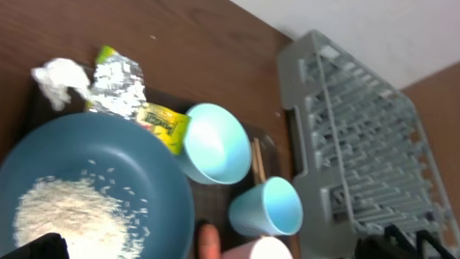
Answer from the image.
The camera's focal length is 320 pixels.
### Gripper fixed: must the large dark-blue bowl at (83,137) move left to align with it? (Y/N)
N.

### Direction check: does moving the large dark-blue bowl at (83,137) to the carrot at (210,256) mean going left or right in the image?
Right.

### vertically in the picture, does the light-blue bowl at (214,158) go down or up to reach the carrot at (210,256)?
Down.

### Direction in the image for moving the large dark-blue bowl at (83,137) to the carrot at (210,256)? Answer up or down.
Down.

### Taking the light-blue bowl at (214,158) as reference, does the large dark-blue bowl at (83,137) lie to the right or left of it in the picture?
Left.

